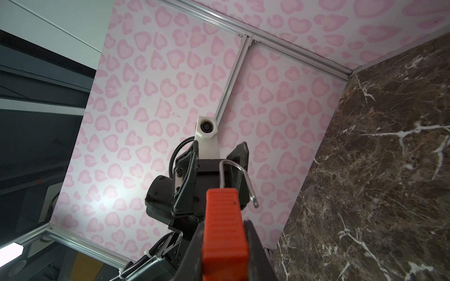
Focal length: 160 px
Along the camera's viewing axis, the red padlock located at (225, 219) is 8.4 cm out.
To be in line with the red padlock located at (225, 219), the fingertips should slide 0.2 cm right.
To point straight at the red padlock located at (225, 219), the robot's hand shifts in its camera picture up.
